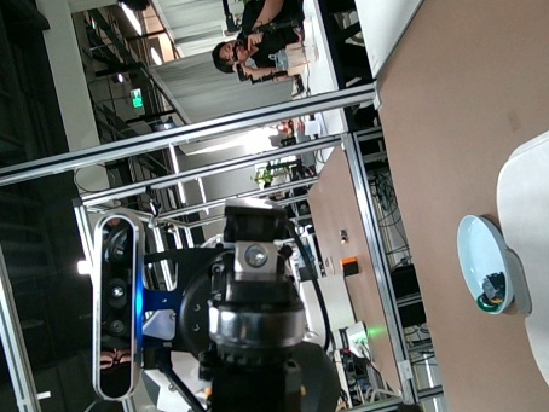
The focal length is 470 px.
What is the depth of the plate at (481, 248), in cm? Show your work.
True span ≈ 17.9 cm
Edge pixels: (476, 216), (492, 313)
Span in pixels = sqrt((492 - 476)^2 + (313 - 216)^2) = 98 px
Distance = focal length * true span / span in pixels = 470 * 17.9 / 98 = 85.8 cm
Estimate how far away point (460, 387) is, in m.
1.193
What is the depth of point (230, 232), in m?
0.195
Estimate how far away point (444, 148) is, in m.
0.955
